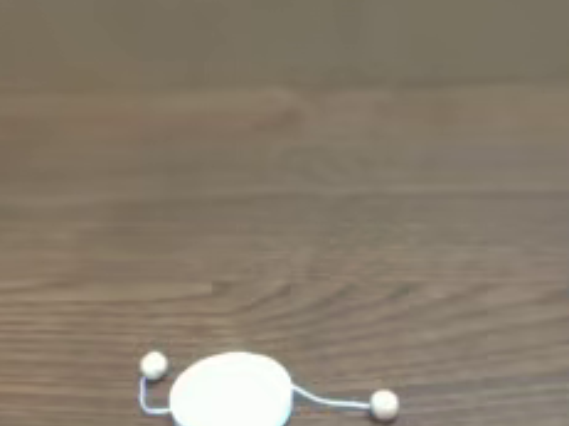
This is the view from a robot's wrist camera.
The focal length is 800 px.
In this image, the spot at (x=567, y=203) is behind the spot at (x=488, y=392) by roughly 11.8 centimeters.
The spot at (x=225, y=230) and the spot at (x=567, y=203) are 19.1 centimeters apart.
The estimated distance from the spot at (x=136, y=274) to the spot at (x=252, y=129) is 16.8 centimeters.
